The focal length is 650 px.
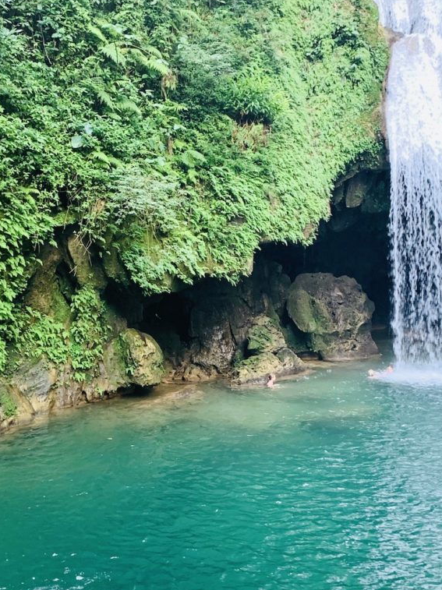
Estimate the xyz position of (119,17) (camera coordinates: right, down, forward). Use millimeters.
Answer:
(-2726, -7431, 17727)

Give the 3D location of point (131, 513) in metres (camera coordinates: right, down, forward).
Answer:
(-1.33, 3.24, 9.45)

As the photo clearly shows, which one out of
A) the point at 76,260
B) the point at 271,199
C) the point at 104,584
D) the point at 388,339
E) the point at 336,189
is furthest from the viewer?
the point at 388,339

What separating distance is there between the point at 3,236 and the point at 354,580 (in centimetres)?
907

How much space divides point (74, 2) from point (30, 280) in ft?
24.4

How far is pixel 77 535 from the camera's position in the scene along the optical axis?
8694 mm

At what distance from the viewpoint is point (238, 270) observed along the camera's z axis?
16987mm

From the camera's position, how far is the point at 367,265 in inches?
1088

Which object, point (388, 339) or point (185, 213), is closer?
point (185, 213)

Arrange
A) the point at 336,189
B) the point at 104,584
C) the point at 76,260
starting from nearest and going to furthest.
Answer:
1. the point at 104,584
2. the point at 76,260
3. the point at 336,189

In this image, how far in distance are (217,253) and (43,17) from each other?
720 centimetres

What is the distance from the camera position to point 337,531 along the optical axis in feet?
29.0

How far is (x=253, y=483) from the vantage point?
10619 mm

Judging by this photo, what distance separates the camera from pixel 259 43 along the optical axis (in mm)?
20660

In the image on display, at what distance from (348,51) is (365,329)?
31.6 ft

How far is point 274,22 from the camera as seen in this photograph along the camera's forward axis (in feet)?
71.2

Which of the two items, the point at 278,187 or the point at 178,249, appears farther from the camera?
the point at 278,187

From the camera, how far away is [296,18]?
2240cm

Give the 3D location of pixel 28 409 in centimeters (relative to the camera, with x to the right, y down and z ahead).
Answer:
(-419, 249, 1388)

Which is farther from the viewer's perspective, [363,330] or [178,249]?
[363,330]

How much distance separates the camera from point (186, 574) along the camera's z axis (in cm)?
772

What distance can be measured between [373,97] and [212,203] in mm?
8387

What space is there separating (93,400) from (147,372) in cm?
147
